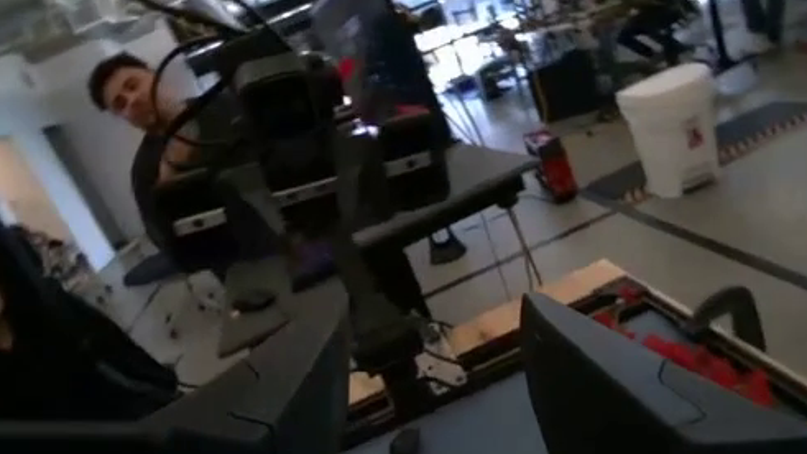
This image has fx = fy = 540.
<question>Sanity check: how long is the white bin really in feet?</question>
<answer>roughly 2.1 feet</answer>
